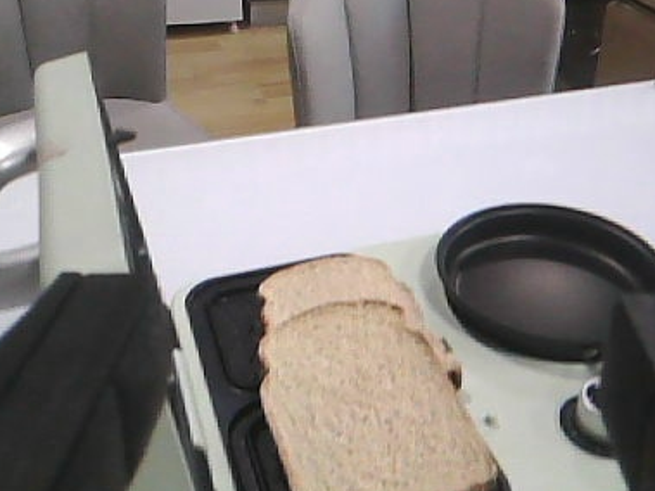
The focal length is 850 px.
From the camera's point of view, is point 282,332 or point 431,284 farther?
point 431,284

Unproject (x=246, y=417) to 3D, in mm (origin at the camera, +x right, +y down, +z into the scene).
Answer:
(-46, 97, 509)

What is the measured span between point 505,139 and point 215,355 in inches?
19.69

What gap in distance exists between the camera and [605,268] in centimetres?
62.4

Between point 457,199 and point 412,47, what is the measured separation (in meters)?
0.697

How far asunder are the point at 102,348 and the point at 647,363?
0.193 feet

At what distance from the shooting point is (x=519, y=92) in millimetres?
1422

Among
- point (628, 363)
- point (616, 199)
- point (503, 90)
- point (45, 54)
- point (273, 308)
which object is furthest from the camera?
point (45, 54)

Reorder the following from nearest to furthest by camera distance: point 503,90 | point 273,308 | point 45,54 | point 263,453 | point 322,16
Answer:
point 263,453 < point 273,308 < point 322,16 < point 503,90 < point 45,54

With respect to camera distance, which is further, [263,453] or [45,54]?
[45,54]

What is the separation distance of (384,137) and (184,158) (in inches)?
8.55

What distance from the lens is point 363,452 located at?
460 millimetres

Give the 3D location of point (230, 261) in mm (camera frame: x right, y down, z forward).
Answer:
(-81, 13, 730)

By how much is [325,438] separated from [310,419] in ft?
0.045

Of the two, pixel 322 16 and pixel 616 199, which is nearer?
pixel 616 199

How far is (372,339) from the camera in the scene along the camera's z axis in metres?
0.505

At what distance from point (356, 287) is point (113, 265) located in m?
0.281

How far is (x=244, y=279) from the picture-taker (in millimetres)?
616

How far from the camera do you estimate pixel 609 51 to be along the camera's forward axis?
1.906 metres

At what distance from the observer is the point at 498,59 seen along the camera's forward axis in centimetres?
141.9

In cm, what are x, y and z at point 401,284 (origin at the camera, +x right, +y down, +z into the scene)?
(5.0, 2.6, 57.7)

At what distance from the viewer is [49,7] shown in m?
1.629

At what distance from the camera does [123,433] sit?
93mm
